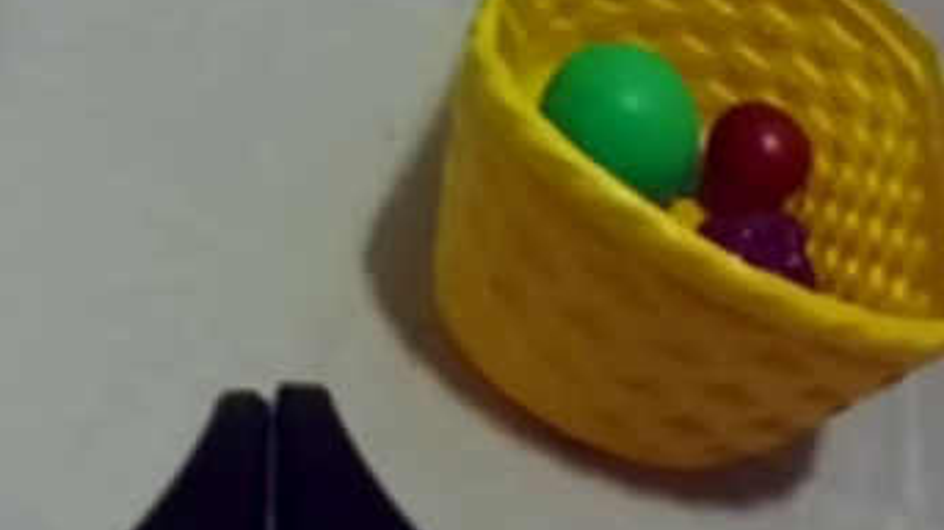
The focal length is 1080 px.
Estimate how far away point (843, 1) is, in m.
0.401
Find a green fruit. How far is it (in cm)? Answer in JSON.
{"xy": [616, 100], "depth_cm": 38.1}
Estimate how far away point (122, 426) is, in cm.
29.4
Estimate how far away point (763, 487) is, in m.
0.338
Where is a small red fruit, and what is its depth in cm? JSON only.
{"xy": [757, 153], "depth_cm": 40.5}
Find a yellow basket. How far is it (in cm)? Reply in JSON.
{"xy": [674, 354], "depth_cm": 27.9}
